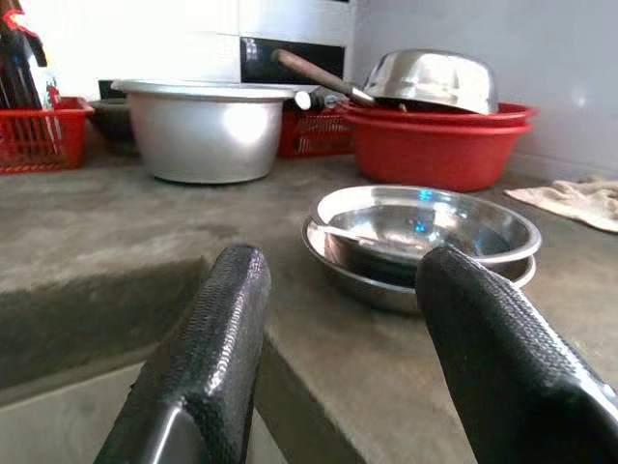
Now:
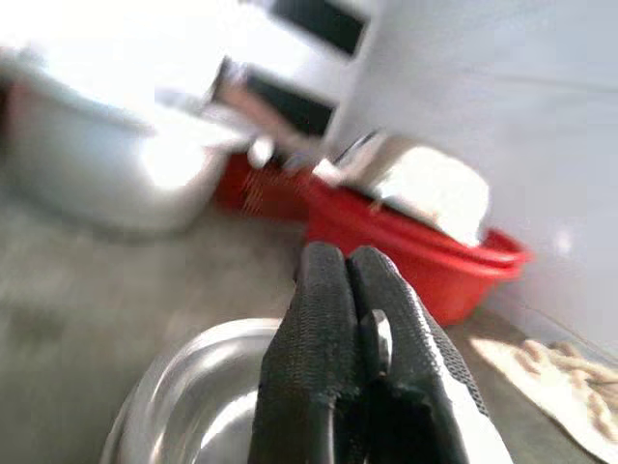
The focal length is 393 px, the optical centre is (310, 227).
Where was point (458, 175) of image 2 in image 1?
[461, 65]
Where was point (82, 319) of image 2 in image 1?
[242, 224]
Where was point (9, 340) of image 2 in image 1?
[215, 236]
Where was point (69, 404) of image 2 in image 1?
[264, 252]
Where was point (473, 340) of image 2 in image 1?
[508, 191]
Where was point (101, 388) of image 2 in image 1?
[275, 245]
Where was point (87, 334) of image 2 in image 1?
[250, 229]
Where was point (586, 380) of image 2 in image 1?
[608, 195]
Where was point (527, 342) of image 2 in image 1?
[555, 182]
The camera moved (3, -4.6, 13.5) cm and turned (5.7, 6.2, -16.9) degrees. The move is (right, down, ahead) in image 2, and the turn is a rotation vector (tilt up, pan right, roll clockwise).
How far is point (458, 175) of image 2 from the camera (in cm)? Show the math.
Same point in image 1: (461, 65)
Lens distortion: small
Without the rotation = (461, 65) rotated by (-5.7, -6.2, 16.9) degrees = (443, 155)
Disparity in y = 155 − 175 = -20 px
Pixels from centre = 155 − 227 = -72 px
Depth = (focal length × move down − pixels from centre × move ahead) ÷ disparity = (393 × (-4.6) − (-72) × 13.5) ÷ (-20) = (-1807.8 − (-972)) ÷ (-20) = -835.8 ÷ (-20) = 41.8 cm
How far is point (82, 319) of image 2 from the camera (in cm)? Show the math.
Same point in image 1: (242, 224)
Lens distortion: small
Without the rotation = (242, 224) rotated by (-5.7, -6.2, 16.9) degrees = (196, 237)
Disparity in x = 196 − 82 = 114 px
Pixels from centre = 196 − 310 = -114 px
Depth = (focal length × move right − pixels from centre × move ahead) ÷ disparity = (393 × 3 − (-114) × 13.5) ÷ 114 = (1179 − (-1539)) ÷ 114 = 2718 ÷ 114 = 23.8 cm
